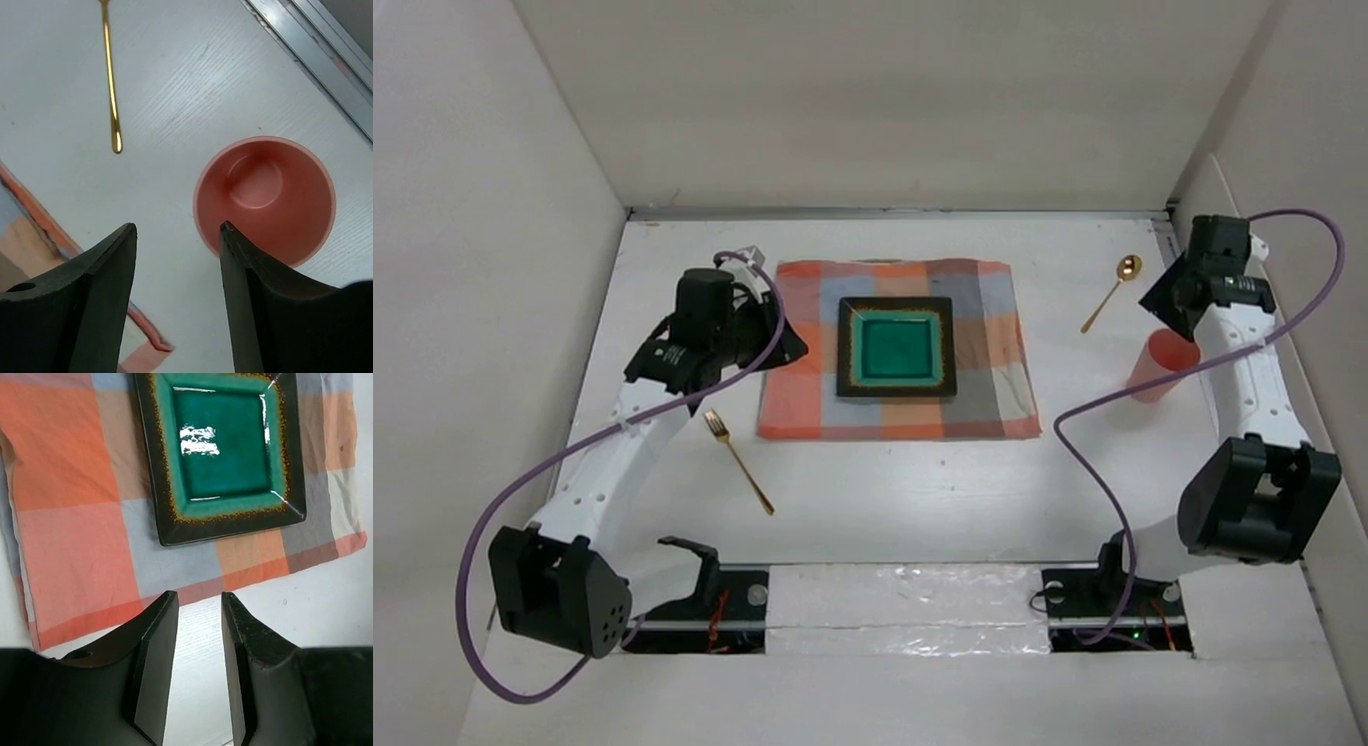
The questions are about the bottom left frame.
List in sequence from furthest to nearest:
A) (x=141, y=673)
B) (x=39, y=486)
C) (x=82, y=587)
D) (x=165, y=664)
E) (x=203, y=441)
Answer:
(x=203, y=441) → (x=82, y=587) → (x=39, y=486) → (x=165, y=664) → (x=141, y=673)

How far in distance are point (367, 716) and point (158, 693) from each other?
79mm

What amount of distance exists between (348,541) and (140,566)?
0.331 meters

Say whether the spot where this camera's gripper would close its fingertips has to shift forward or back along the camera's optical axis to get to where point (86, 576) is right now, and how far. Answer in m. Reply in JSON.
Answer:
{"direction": "forward", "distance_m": 0.149}

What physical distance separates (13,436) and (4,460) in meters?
0.023

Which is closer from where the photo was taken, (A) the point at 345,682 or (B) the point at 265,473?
(A) the point at 345,682

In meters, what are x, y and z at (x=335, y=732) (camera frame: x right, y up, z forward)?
(0.014, -0.016, 0.027)

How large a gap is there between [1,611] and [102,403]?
0.689 feet

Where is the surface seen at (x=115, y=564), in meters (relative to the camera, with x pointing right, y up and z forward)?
(-0.071, -0.005, 0.311)

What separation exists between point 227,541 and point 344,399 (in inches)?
10.89

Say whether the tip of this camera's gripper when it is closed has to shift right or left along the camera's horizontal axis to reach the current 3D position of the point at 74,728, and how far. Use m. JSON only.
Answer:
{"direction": "left", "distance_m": 0.023}

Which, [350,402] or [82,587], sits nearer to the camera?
[82,587]

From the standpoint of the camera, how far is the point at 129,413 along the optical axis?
0.995ft

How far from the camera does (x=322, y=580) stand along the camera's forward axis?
44.8 cm

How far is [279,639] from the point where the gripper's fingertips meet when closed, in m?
0.069

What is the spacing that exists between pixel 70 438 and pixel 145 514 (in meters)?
0.096

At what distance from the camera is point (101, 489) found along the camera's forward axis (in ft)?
0.980

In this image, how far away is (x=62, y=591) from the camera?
28.6 centimetres

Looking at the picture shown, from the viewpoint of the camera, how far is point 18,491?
0.260 meters

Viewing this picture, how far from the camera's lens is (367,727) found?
0.090ft

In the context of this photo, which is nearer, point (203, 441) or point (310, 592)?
point (203, 441)

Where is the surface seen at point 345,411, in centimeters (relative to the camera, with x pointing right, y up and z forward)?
(22.8, 21.3, 41.9)

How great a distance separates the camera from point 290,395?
37.1 cm

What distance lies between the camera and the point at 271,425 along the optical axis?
0.371 metres

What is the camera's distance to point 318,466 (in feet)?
1.364

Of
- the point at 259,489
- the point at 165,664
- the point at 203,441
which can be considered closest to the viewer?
the point at 165,664

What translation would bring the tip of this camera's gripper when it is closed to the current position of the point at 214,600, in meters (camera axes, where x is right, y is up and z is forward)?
(0.029, -0.031, 0.219)
